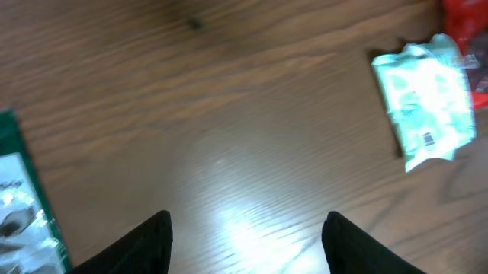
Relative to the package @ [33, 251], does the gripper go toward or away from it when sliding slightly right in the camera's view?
away from

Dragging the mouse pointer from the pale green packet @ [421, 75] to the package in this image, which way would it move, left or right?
left

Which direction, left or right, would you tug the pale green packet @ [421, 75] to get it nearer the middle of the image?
left

